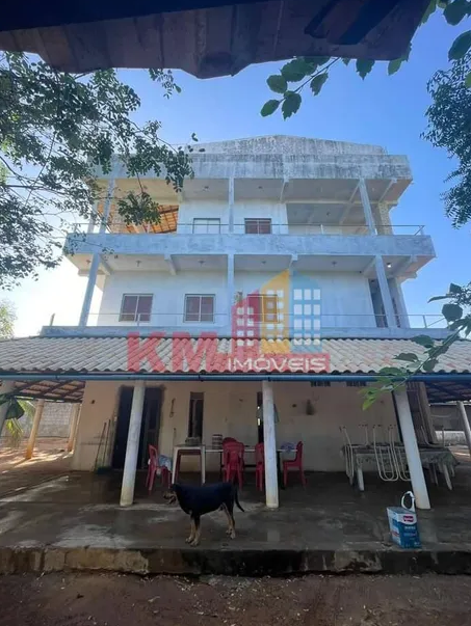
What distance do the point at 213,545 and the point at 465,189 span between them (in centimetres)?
861

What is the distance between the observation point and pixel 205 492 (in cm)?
452

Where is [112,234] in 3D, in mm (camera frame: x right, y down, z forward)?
(-4580, -2936, 11738)

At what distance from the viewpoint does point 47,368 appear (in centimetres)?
624

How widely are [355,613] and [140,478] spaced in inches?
255

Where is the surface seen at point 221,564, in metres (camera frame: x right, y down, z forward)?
(-0.17, 3.19, 3.95)

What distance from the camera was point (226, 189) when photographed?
13627 millimetres

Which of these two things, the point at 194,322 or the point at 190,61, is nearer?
the point at 190,61

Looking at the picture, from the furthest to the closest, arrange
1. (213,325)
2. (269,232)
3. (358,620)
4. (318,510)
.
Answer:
(269,232) > (213,325) > (318,510) > (358,620)

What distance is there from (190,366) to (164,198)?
973cm

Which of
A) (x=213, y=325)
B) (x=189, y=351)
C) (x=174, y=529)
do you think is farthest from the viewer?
(x=213, y=325)

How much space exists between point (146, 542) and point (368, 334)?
910cm

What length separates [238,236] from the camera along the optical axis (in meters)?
12.0

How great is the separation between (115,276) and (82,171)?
19.7 feet

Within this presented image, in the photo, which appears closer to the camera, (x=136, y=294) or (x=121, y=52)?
(x=121, y=52)

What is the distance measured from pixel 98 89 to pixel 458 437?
20.8 meters

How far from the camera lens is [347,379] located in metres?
6.19

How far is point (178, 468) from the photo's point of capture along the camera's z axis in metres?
8.09

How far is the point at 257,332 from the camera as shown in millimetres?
11105

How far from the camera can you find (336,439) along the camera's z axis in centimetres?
944

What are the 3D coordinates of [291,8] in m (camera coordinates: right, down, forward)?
(0.19, -1.05, 1.11)

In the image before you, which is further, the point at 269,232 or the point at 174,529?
the point at 269,232

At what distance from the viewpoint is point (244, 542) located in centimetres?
424
